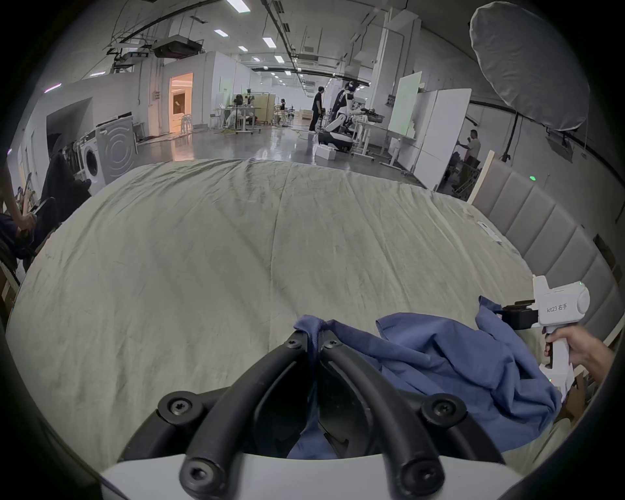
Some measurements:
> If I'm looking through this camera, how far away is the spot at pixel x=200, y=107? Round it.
4.12m.
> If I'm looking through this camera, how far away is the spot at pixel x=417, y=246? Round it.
0.40m.
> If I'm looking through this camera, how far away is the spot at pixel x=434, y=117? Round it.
2.07m.
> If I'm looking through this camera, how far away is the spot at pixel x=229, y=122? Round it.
4.32m.
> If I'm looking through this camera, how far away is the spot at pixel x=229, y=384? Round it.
0.15m.
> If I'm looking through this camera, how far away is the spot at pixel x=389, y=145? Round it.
4.14m.
